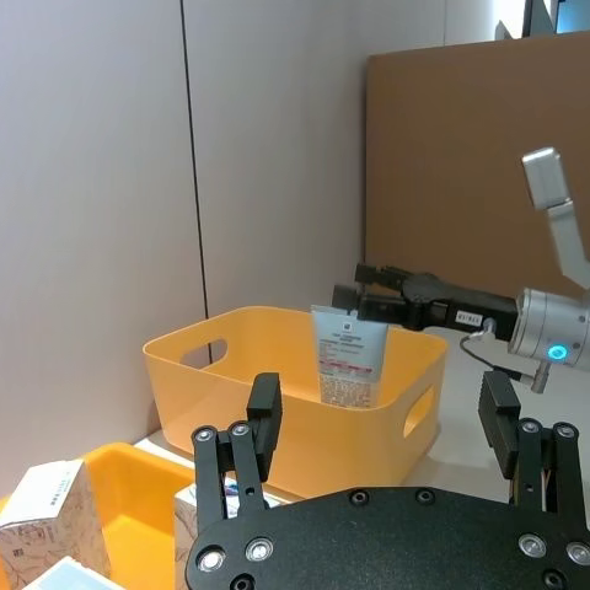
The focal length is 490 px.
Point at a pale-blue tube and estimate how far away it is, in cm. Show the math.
Location: (349, 358)
Edges: (317, 355), (384, 361)
Size in the image = √((384 - 317)² + (361 - 355)²) = 67 px
Real size ≈ 6.5 cm
Depth = focal length · real size / size in the image = 490 · 6.5 / 67 = 47.5 cm
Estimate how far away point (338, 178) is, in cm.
89.5
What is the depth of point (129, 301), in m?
0.520
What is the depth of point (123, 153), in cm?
49.0
